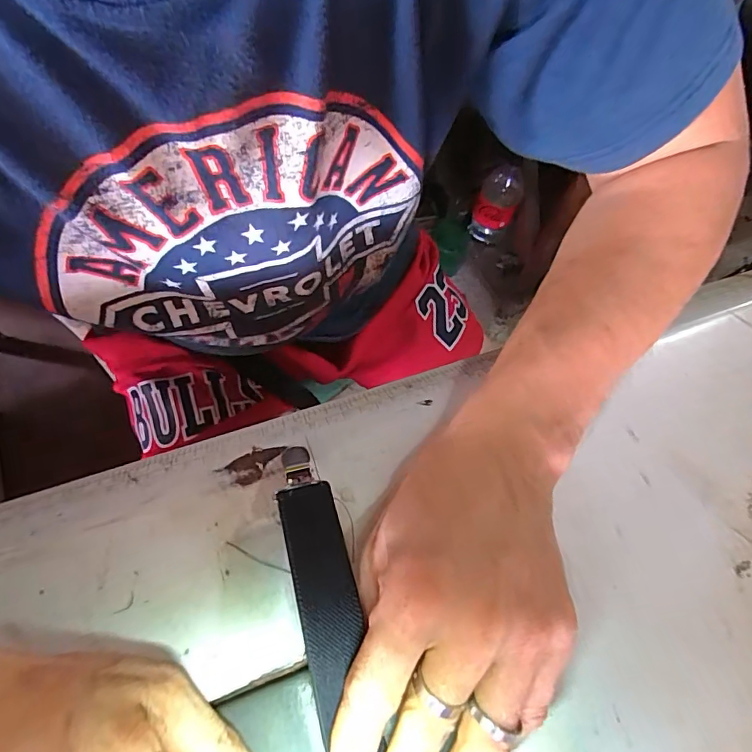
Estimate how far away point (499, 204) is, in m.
1.055
